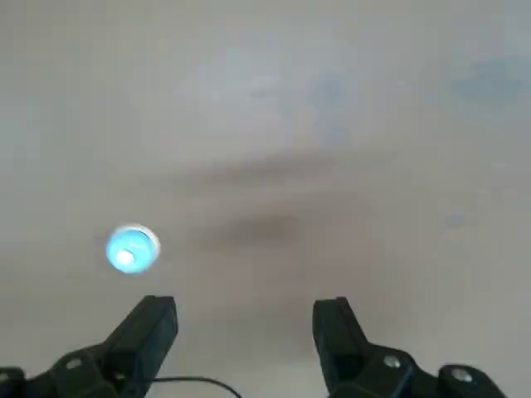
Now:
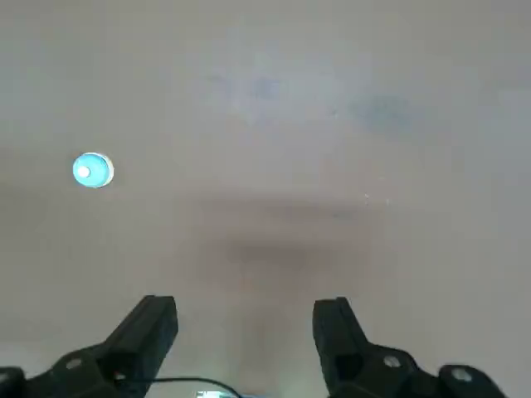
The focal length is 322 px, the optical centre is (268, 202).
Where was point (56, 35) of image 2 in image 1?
[37, 86]
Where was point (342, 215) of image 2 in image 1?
[458, 222]
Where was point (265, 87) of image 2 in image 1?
[332, 85]
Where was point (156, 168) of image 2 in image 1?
[212, 225]
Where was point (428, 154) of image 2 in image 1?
out of view
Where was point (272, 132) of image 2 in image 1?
[353, 141]
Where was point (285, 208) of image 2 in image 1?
[386, 231]
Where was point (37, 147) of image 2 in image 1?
[52, 237]
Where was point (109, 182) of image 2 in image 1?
[156, 257]
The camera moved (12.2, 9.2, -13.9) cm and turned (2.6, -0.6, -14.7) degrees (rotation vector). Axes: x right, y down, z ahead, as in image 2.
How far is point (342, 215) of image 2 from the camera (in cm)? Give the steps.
In image 1: (458, 222)
Lens distortion: small
Without the rotation = (458, 222) rotated by (-2.6, 0.6, 14.7) degrees = (451, 285)
Parallax in x = 451 - 342 = 109 px
Pixels from centre = 451 - 268 = 183 px
Depth = (focal length · move right - pixels from centre · move ahead) / parallax = (322 · 12.2 - 183 · (-13.9)) / 109 = (3928.4 - (-2543.7)) / 109 = 6472.1 / 109 = 59.4 cm
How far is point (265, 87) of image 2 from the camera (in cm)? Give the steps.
In image 1: (332, 85)
Lens distortion: small
Without the rotation = (332, 85) rotated by (-2.6, 0.6, 14.7) degrees = (360, 121)
Parallax in x = 360 - 265 = 95 px
Pixels from centre = 360 - 268 = 92 px
Depth = (focal length · move right - pixels from centre · move ahead) / parallax = (322 · 12.2 - 92 · (-13.9)) / 95 = (3928.4 - (-1278.8)) / 95 = 5207.2 / 95 = 54.8 cm
